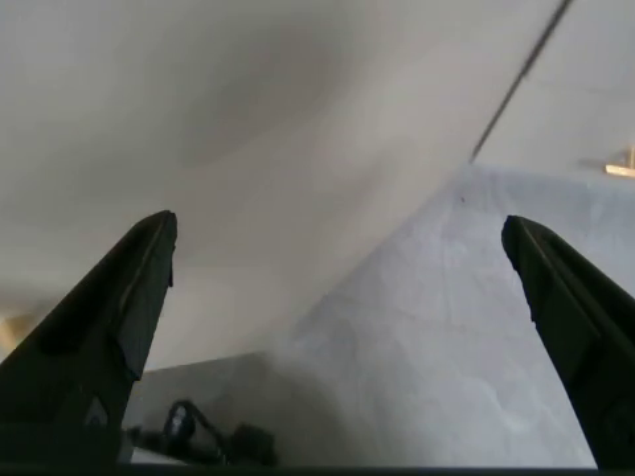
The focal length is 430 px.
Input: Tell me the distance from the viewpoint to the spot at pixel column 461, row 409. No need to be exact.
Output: 66 centimetres
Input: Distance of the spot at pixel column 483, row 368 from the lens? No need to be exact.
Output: 67 centimetres
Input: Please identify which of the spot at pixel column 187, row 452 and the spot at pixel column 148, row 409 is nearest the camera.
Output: the spot at pixel column 187, row 452
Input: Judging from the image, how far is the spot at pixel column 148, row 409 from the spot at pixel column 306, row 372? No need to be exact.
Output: 28 centimetres
